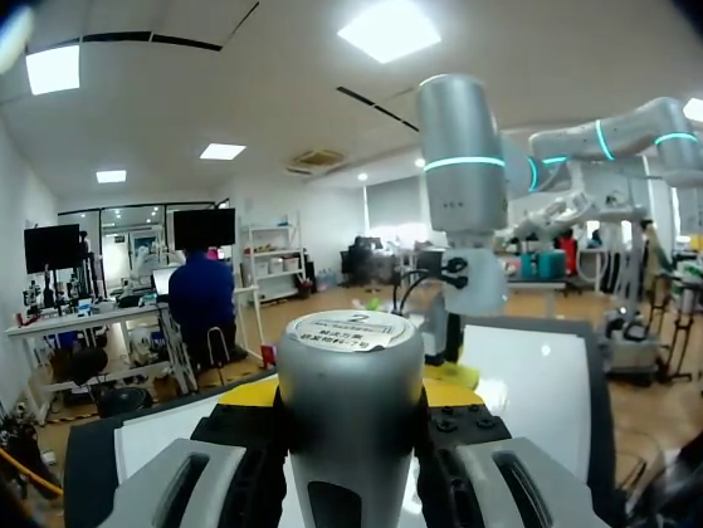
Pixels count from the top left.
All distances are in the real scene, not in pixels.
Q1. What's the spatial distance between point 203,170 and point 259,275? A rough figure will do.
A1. About 2.3 meters apart.

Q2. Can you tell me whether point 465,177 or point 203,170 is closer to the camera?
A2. That would be point 465,177.

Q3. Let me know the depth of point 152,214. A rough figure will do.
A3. I'd estimate 4.5 meters.

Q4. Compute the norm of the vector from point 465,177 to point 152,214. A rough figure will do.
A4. About 6.3 meters.

